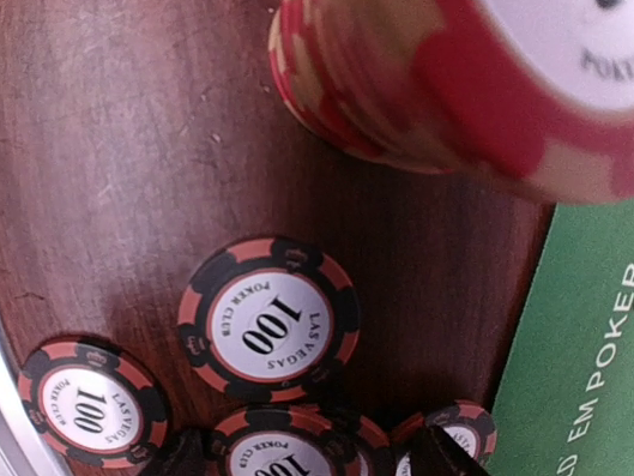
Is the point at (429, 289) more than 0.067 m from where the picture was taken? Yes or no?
yes
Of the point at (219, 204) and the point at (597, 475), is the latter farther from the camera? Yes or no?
yes
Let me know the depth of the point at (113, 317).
0.08 m
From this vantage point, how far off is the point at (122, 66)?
0.07 m
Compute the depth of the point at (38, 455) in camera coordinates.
0.08 m
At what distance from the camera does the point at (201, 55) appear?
0.07 m
